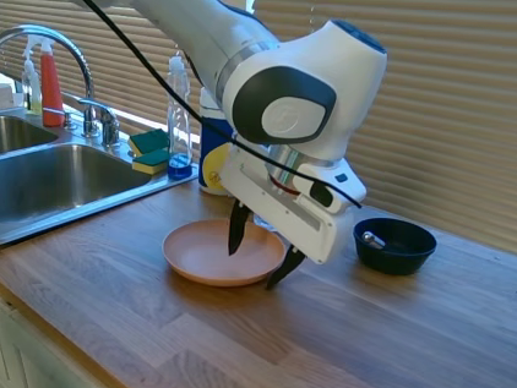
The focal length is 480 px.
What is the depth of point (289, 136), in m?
0.49
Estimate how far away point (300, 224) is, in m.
0.60
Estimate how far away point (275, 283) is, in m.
0.68
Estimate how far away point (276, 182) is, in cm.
59.6
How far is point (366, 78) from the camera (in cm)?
48.6
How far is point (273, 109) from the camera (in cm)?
46.4
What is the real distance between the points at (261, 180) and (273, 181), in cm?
3.6
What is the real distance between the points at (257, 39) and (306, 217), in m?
0.22
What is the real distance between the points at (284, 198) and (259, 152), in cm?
7.0
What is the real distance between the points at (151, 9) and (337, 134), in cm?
23.3
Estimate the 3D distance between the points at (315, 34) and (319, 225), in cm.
21.4
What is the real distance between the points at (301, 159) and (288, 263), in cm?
15.5
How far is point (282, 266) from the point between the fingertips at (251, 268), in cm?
6.9
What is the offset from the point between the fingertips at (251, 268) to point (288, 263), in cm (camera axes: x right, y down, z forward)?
4.0, -0.7, -6.9
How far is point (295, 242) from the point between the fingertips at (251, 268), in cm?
11.2
